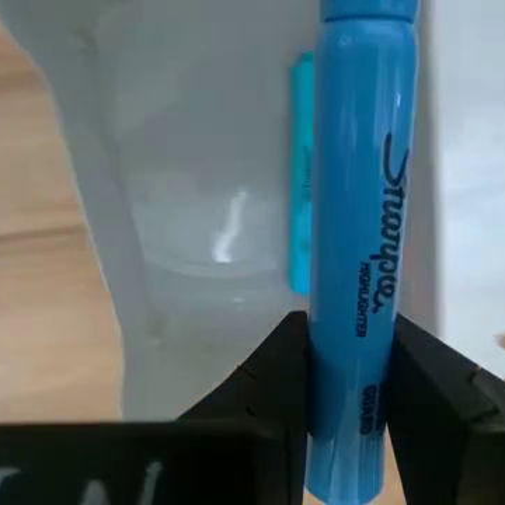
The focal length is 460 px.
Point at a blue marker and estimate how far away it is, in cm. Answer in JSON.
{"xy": [365, 58], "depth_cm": 6.7}
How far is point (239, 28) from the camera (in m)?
0.207
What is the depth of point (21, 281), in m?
0.231
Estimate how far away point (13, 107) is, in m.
0.205
